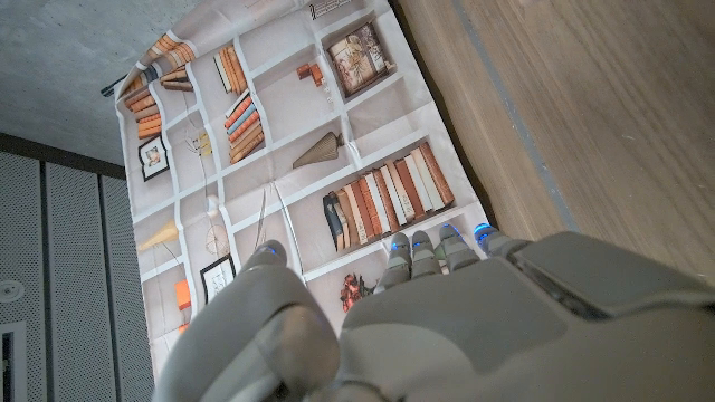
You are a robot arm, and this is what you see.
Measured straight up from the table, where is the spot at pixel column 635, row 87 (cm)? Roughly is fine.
0 centimeters
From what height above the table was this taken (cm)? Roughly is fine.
14 centimeters
